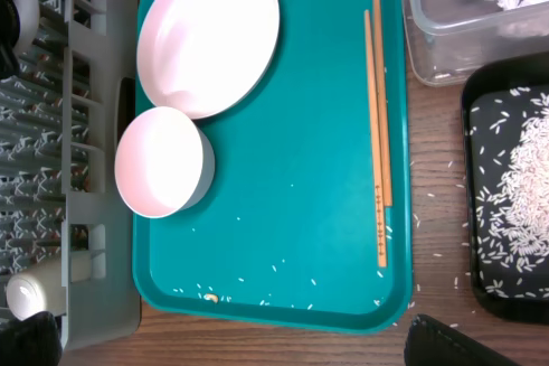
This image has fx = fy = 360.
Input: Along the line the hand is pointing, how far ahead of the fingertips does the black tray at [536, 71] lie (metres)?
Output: Around 0.214 metres
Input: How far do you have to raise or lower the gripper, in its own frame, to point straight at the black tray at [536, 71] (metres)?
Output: Up by 0.047 metres
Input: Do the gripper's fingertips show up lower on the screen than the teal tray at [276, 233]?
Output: Yes
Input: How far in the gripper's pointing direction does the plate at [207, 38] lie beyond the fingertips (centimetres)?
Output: Around 39.0 centimetres
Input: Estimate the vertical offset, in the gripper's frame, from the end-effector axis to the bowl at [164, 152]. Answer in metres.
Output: Down by 0.055 metres
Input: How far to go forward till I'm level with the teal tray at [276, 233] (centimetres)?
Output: Around 25.2 centimetres
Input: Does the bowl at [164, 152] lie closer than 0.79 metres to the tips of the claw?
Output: Yes
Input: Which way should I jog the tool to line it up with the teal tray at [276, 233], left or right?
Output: Right
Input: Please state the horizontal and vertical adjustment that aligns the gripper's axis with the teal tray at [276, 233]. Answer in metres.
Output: Right by 0.046 metres and down by 0.114 metres
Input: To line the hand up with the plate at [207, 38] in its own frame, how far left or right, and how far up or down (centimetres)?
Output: Left by 3.0 centimetres and up by 6.7 centimetres
